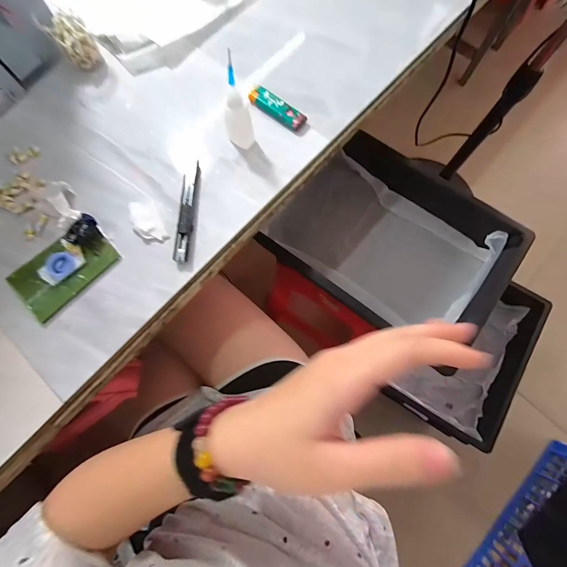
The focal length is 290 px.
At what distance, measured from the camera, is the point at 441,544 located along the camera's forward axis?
0.979 meters

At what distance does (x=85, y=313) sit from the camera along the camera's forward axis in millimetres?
301

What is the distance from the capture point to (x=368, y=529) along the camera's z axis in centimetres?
32.5

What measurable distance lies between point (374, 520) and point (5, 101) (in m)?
0.671

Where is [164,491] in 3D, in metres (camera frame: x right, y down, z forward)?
(-0.095, 0.166, 0.232)

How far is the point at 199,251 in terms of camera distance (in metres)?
0.315

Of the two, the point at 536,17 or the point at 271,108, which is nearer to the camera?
the point at 271,108

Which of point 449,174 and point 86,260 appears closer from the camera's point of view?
point 86,260

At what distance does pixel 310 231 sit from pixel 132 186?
353mm

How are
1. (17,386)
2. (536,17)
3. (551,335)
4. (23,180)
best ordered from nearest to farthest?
(17,386), (23,180), (551,335), (536,17)

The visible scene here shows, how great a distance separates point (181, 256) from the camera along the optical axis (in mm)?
306

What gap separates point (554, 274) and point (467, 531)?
918mm

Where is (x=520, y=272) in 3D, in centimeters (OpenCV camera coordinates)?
(87.8, -4.0, 107.5)

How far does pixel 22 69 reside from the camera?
14.13 inches

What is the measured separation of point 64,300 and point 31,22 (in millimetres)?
331

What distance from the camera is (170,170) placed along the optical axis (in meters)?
0.347

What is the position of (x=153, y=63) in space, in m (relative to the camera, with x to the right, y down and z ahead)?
(-0.171, -0.289, 0.383)

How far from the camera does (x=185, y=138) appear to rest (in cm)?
36.2

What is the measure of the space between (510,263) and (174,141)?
0.572m

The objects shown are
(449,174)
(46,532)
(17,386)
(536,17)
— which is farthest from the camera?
(536,17)

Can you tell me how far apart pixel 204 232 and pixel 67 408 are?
218 millimetres

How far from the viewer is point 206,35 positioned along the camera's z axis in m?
0.389

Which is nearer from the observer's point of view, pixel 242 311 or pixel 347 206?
pixel 242 311
